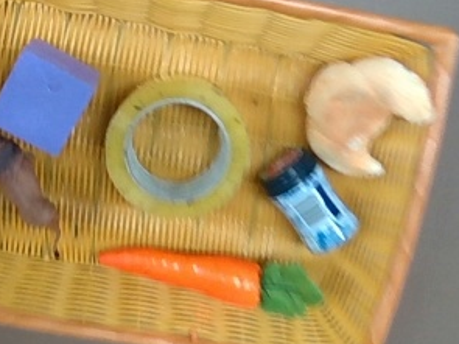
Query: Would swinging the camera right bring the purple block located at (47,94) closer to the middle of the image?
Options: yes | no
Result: no
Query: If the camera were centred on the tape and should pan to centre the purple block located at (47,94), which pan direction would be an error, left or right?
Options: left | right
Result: right
